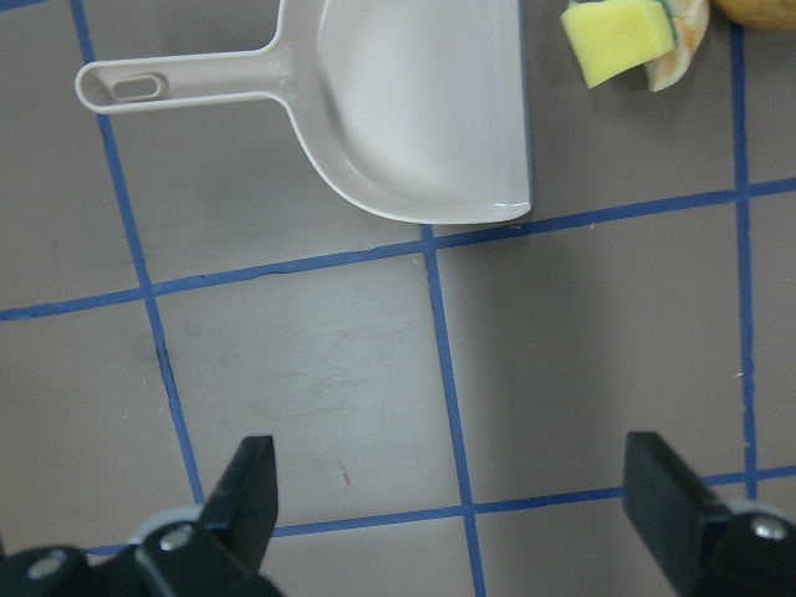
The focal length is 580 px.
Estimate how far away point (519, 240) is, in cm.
47.6
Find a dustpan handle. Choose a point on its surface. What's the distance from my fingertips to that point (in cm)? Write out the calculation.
Where the fingertips would meet: at (450, 438), depth: about 15.9 cm
Dustpan handle: at (172, 81), depth: about 39.0 cm
Forward = object depth - fingertip depth = 39.0 - 15.9 = 23.1 cm
Right of the fingertips: about -17.0 cm
Down from the fingertips: about -18.4 cm
Distance = sqrt(forward^2 + right^2 + down^2) = sqrt(23.1^2 + (-17.0)^2 + (-18.4)^2) = 34.1 cm
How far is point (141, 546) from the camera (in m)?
0.094
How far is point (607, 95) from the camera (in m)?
0.456
